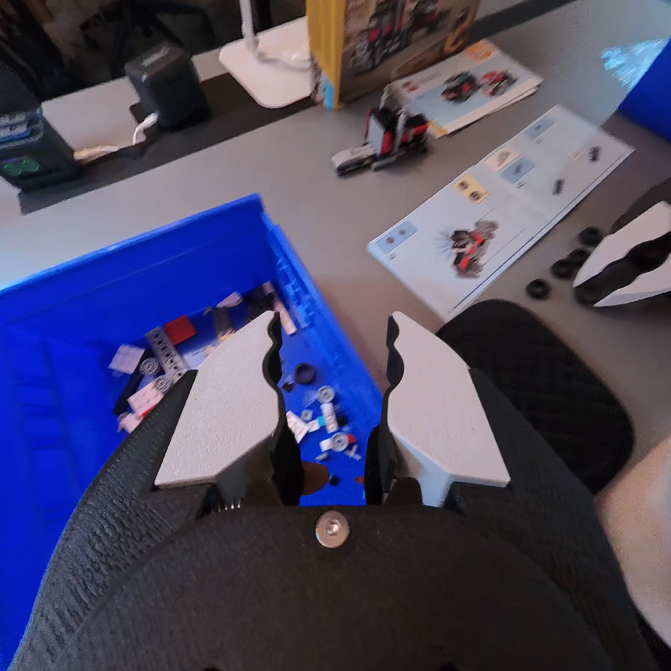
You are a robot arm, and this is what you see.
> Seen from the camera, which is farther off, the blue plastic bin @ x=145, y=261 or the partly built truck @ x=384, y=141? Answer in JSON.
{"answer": "partly built truck"}
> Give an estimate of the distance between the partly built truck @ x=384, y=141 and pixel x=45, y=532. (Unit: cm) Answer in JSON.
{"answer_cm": 45}
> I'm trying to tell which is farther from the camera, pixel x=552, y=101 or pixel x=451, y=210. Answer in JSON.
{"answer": "pixel x=552, y=101"}
